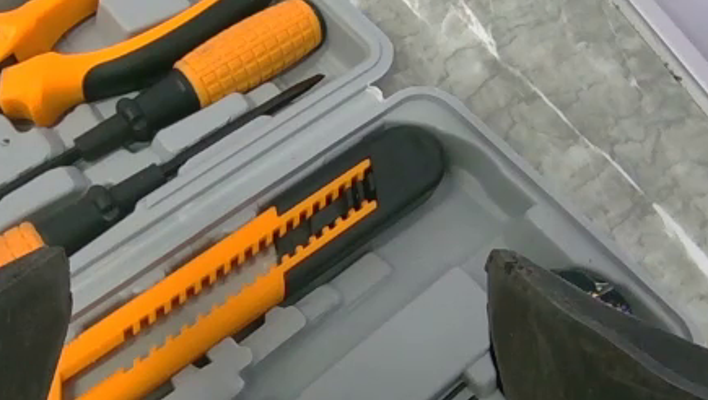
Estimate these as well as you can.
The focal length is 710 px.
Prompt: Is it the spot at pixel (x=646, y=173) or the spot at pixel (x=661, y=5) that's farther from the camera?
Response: spot at pixel (x=661, y=5)

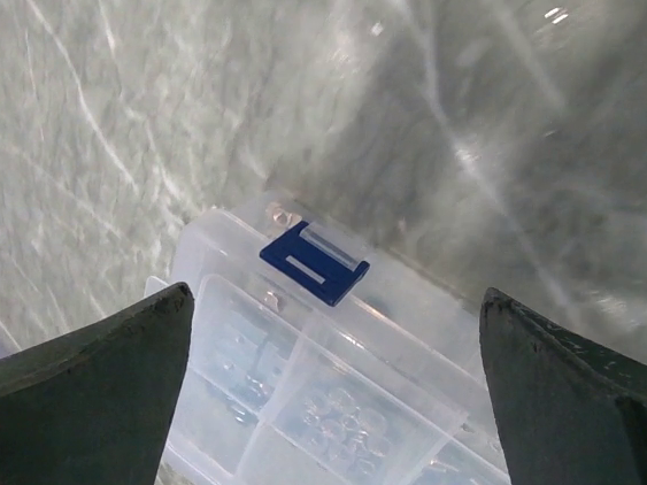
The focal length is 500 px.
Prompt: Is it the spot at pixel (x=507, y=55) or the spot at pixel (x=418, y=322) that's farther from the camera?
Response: spot at pixel (x=418, y=322)

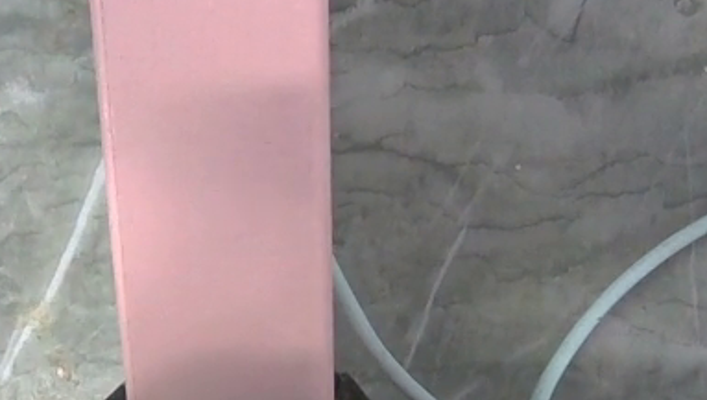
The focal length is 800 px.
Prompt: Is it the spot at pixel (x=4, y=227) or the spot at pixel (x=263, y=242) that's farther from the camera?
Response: spot at pixel (x=4, y=227)

